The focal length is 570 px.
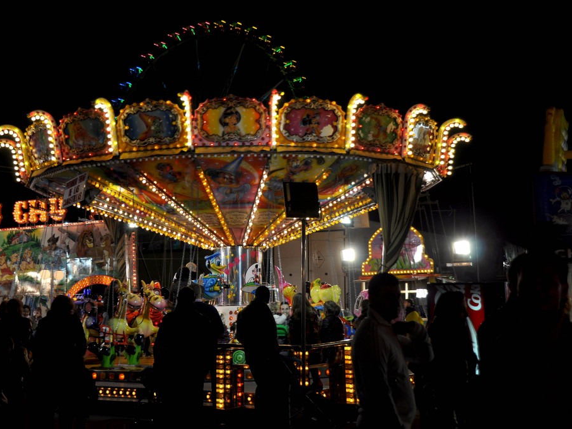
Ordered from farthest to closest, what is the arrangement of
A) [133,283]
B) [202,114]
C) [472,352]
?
[133,283] > [202,114] > [472,352]

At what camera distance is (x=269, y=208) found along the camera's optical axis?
1487 centimetres

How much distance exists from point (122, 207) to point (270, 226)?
3.98 m

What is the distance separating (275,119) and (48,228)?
25.6m

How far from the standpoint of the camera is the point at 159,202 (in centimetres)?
1449

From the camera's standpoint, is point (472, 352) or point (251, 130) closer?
point (472, 352)

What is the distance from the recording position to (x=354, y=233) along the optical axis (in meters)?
32.1

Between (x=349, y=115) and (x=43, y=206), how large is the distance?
27.2m

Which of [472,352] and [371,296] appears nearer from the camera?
[371,296]

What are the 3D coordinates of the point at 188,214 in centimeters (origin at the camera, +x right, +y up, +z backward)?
(-257, 1, -1496)

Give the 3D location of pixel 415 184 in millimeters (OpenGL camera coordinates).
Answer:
(2674, 617, -11823)

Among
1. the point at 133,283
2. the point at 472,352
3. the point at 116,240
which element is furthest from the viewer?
the point at 133,283

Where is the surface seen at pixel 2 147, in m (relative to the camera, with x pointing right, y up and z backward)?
(-6.15, 1.46, -12.26)

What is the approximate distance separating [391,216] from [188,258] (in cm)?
2444

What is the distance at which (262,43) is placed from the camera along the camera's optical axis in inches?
527

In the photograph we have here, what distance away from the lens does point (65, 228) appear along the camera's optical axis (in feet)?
102

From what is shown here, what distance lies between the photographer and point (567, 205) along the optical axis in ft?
26.9

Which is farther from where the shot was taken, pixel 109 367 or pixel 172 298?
pixel 172 298

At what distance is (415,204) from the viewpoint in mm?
11399

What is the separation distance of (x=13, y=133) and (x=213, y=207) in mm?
4799

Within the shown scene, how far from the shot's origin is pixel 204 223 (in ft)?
50.8

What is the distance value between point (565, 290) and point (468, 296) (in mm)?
5389

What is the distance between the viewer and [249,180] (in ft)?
40.9
